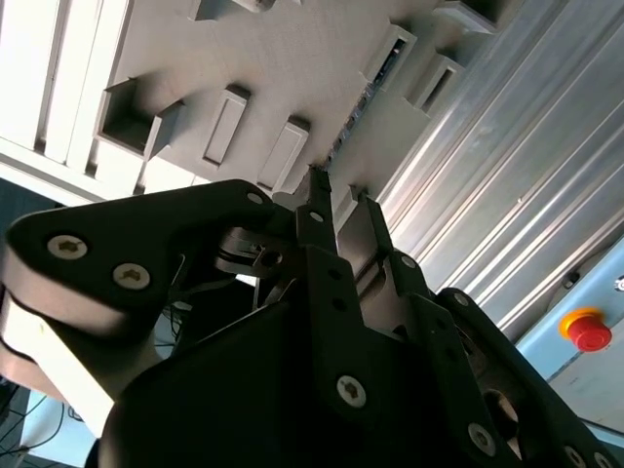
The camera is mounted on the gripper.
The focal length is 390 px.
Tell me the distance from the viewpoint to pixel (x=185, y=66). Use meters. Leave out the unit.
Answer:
0.258
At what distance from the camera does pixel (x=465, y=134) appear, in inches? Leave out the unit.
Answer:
11.1
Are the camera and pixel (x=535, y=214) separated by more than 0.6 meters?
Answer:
no
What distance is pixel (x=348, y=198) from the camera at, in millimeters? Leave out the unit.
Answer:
293
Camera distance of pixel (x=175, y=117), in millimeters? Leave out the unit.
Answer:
272
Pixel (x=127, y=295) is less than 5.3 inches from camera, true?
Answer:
yes
